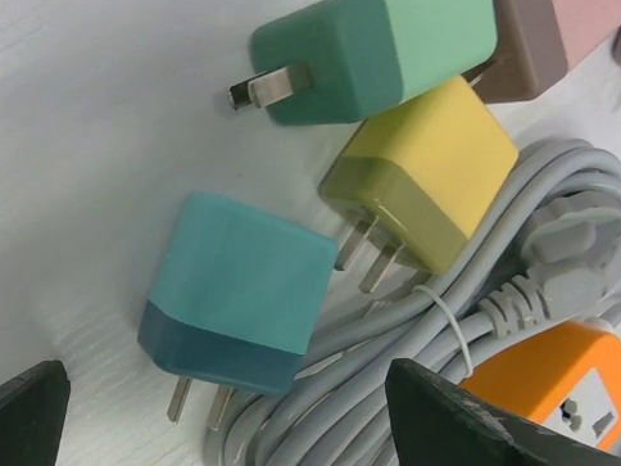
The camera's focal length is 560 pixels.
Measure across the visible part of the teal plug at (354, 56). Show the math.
Actual size ~ 5.9 cm
Edge pixels: (253, 62), (493, 50)
Apparent size = sqrt((493 - 253)**2 + (62 - 50)**2) = 240 px
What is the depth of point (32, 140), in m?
0.134
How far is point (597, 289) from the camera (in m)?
0.168
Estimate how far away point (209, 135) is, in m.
0.151
